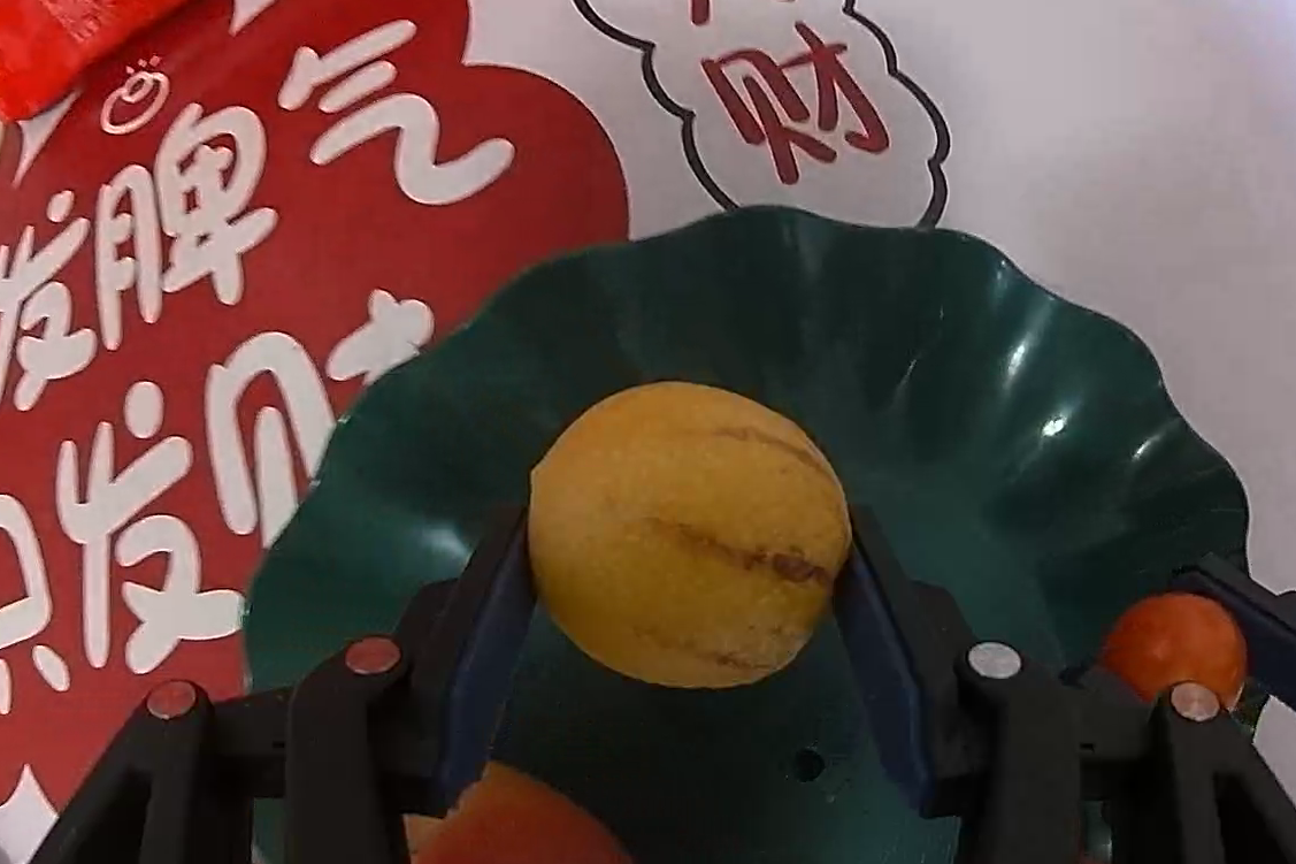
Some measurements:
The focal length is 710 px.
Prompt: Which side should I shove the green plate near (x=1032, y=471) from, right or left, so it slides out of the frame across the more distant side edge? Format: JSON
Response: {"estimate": "right"}

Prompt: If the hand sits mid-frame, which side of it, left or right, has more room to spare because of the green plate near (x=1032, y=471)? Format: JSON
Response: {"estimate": "left"}

